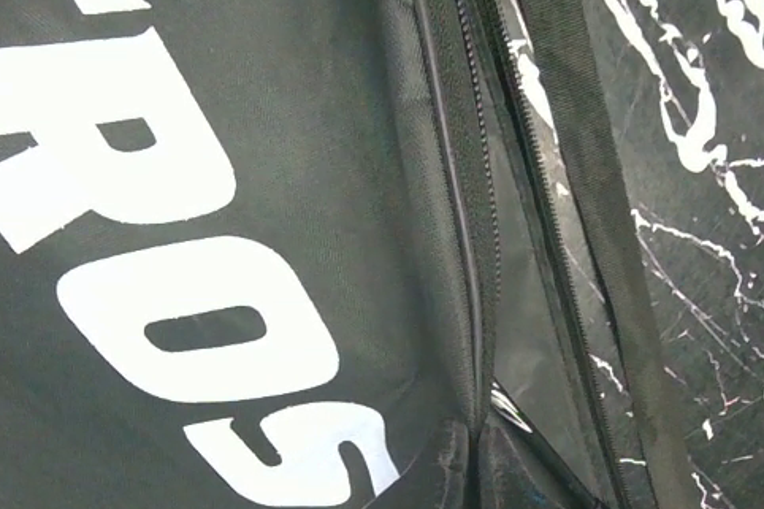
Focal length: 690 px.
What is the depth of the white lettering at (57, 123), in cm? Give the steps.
Real span ≈ 4.2 cm
Endpoints: (51, 45), (66, 223)
Span in pixels = √((66 - 51)² + (223 - 45)²) = 179 px
Distance from the camera = focal length × real span / span in pixels = 690 × 4.2 / 179 = 16.2 cm
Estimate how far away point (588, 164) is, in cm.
21.8
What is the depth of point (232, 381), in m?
0.200
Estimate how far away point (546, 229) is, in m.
0.219
